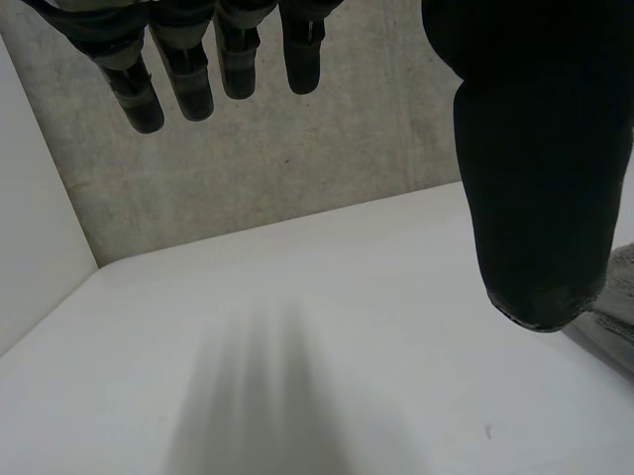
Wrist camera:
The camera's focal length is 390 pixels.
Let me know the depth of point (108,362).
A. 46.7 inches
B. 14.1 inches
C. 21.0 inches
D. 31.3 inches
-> B
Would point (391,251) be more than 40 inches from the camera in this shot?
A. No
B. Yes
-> A
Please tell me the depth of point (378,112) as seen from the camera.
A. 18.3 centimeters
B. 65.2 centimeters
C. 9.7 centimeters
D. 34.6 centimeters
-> B
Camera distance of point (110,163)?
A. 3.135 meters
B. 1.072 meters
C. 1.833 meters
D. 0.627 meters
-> D
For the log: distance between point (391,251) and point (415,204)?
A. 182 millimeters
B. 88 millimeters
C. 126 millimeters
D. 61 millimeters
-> A
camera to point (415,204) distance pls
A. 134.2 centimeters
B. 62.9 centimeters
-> B
